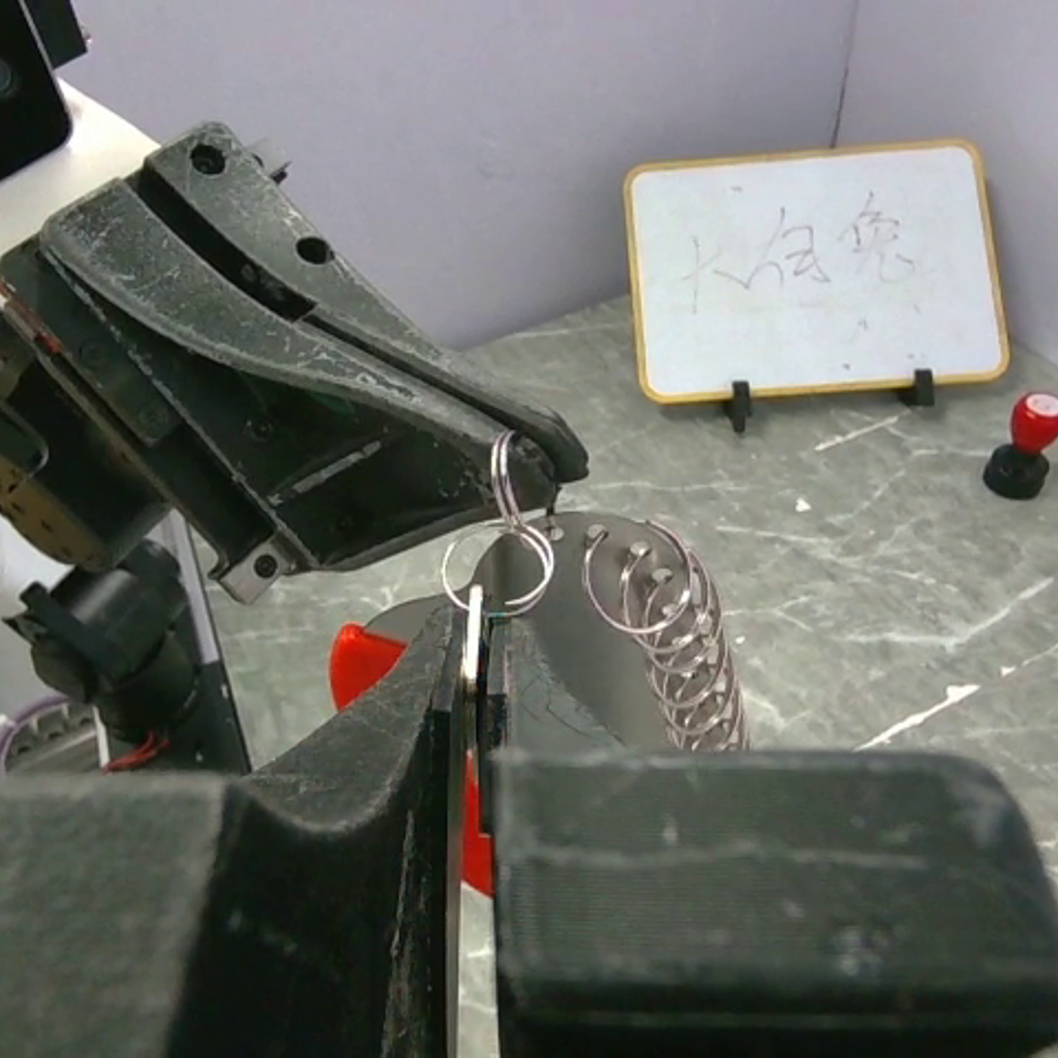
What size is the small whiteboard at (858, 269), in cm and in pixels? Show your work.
Actual size ~ 29.7 cm
Edges: (633, 286), (992, 259)
Apparent size = sqrt((992 - 633)**2 + (286 - 259)**2) = 360 px
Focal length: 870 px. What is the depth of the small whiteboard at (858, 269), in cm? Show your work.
Distance from the camera = focal length * actual size / apparent size = 870 * 29.7 / 360 = 71.8 cm
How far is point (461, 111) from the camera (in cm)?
70.8
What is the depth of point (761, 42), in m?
0.789
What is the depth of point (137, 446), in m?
0.206
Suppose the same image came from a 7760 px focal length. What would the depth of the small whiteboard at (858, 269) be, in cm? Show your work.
Distance from the camera = focal length * actual size / apparent size = 7760 * 29.7 / 360 = 640.2 cm
